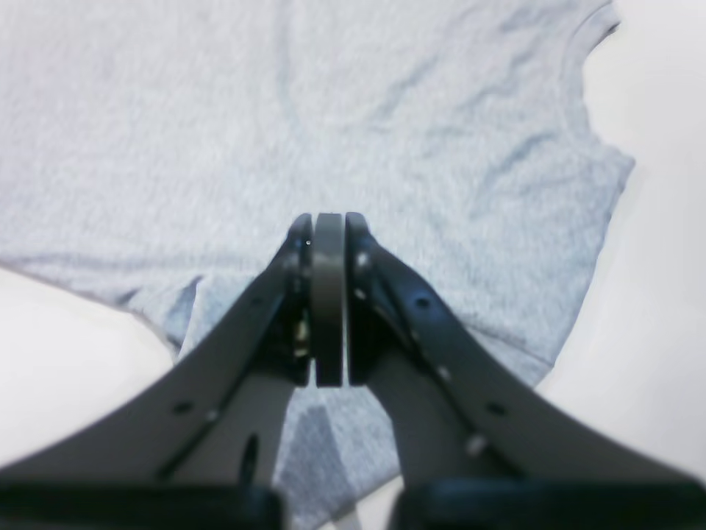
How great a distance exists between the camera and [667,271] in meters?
0.266

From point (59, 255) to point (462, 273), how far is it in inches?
9.41

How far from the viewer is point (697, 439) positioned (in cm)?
22.6

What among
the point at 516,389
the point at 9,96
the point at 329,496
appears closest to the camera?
the point at 516,389

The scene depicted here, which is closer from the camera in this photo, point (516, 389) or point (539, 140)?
point (516, 389)

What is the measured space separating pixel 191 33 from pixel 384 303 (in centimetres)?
32.1

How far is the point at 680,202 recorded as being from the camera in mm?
288

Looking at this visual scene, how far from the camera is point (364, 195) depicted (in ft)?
0.872

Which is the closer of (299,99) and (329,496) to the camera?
(329,496)

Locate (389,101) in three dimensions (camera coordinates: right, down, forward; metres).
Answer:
(0.027, -0.121, 0.299)

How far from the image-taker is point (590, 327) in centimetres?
24.6

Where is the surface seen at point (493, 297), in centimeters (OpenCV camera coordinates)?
(8.7, 2.0, 24.7)

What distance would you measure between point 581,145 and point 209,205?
0.272 meters

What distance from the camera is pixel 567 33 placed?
34.7 centimetres

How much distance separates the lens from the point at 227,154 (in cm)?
27.0

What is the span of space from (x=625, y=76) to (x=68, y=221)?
0.431m

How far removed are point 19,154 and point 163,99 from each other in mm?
96

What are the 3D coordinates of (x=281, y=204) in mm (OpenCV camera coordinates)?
(-45, -39, 259)

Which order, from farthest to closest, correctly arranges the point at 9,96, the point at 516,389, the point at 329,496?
the point at 9,96, the point at 329,496, the point at 516,389

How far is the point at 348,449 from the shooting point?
0.207m

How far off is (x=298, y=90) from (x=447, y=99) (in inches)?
4.39

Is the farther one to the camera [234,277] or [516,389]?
[234,277]

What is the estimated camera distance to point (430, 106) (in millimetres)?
300
